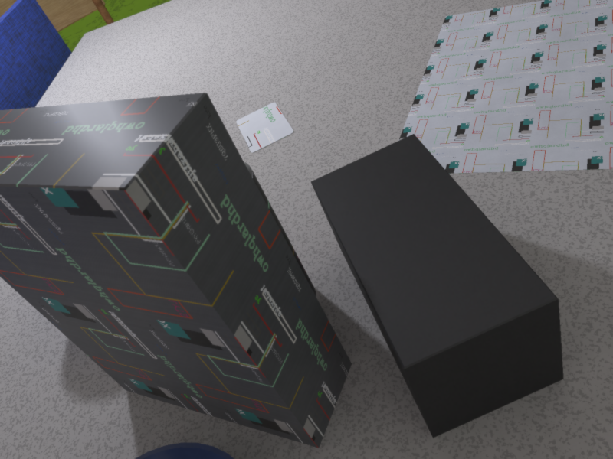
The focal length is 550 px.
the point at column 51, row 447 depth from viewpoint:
423 mm
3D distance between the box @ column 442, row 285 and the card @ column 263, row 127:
399 mm
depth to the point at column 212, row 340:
281 mm
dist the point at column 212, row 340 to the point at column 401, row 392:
141 mm
